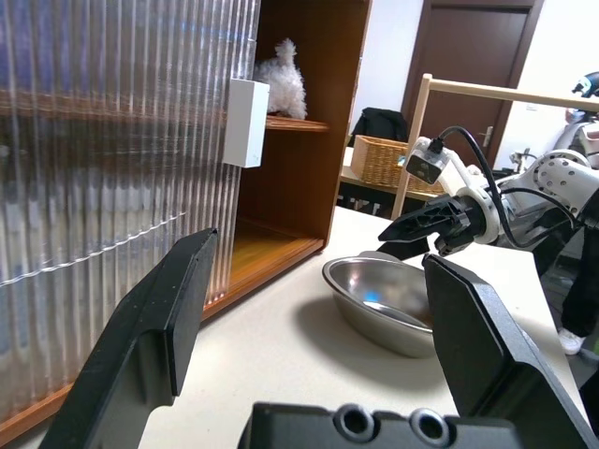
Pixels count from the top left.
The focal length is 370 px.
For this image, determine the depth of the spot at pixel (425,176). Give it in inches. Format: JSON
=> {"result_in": 17.3}
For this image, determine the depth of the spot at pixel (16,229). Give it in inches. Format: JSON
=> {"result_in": 6.3}
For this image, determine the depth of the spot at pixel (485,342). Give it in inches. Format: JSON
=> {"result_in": 3.0}
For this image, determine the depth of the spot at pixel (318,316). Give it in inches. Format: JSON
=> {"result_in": 14.3}
